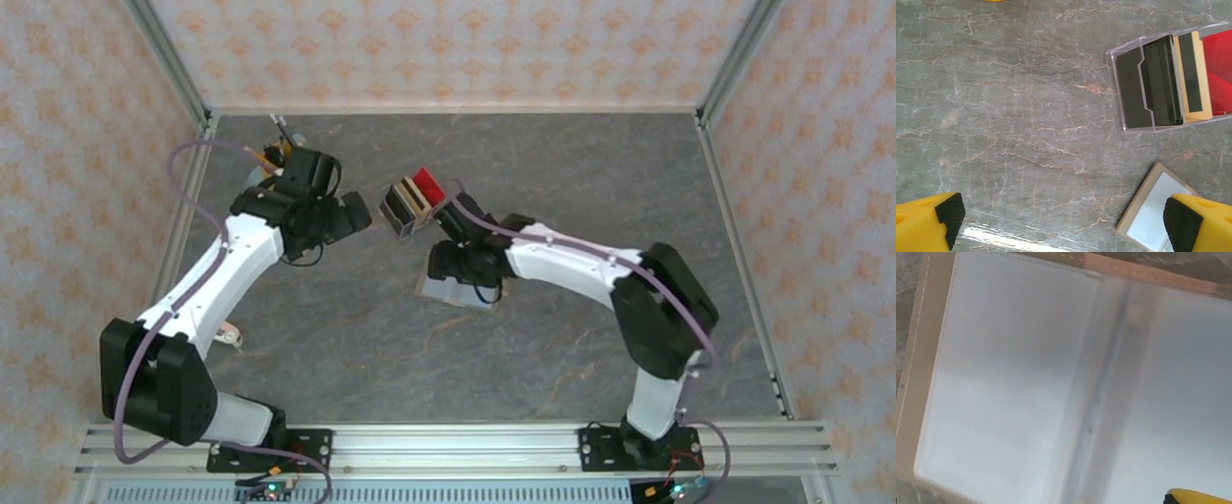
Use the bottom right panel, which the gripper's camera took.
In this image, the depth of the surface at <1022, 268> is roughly 13 centimeters.
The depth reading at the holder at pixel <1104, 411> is 13 centimeters.
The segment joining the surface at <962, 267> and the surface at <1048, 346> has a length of 4 centimeters.
